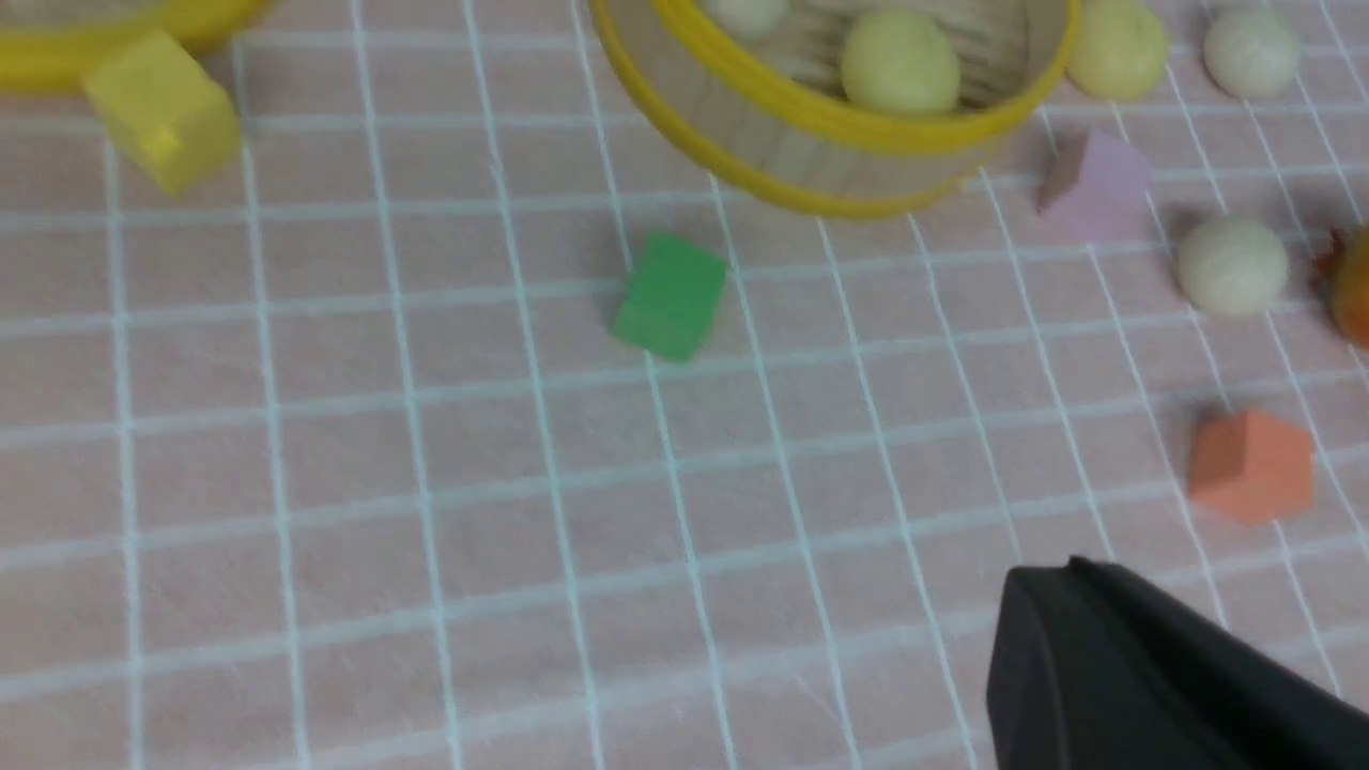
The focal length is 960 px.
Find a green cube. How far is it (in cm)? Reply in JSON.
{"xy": [671, 296], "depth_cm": 39.2}
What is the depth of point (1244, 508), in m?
0.47
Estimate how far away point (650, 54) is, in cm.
41.9
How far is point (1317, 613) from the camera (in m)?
0.48
